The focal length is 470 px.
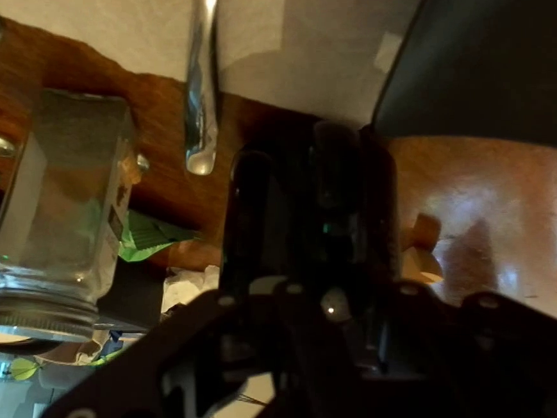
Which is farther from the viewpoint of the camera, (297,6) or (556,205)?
(556,205)

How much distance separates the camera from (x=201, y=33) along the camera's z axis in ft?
0.52

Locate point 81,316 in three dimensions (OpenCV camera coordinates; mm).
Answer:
(-77, 42, 177)

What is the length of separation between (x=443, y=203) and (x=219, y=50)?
0.17 m

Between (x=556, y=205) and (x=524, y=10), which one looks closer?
(x=524, y=10)

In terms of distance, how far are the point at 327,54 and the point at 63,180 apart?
0.379 feet

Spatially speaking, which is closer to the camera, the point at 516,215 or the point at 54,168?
the point at 54,168

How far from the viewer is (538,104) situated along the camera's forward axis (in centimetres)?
14.3

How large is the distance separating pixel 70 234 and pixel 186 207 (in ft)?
0.47

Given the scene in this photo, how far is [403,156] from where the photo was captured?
23.9 centimetres

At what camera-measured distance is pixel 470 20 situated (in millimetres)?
126

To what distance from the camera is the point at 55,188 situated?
0.18 meters

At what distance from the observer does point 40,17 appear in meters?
0.16

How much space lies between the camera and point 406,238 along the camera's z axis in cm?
34.8

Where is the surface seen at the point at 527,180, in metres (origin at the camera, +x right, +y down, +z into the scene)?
(0.127, -0.014, 0.254)

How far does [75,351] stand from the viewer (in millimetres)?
561

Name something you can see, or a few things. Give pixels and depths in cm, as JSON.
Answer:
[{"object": "black tray", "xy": [503, 76], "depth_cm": 13.7}]

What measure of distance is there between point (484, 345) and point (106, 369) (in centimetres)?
8.7
